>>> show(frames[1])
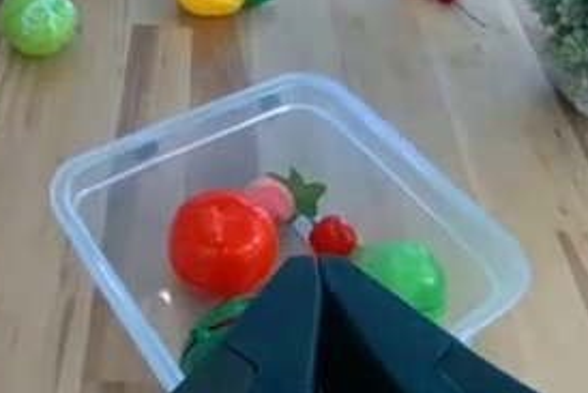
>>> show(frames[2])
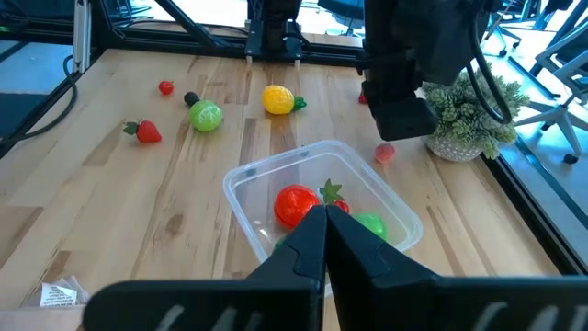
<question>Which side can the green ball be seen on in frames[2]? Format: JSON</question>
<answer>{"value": "left"}</answer>
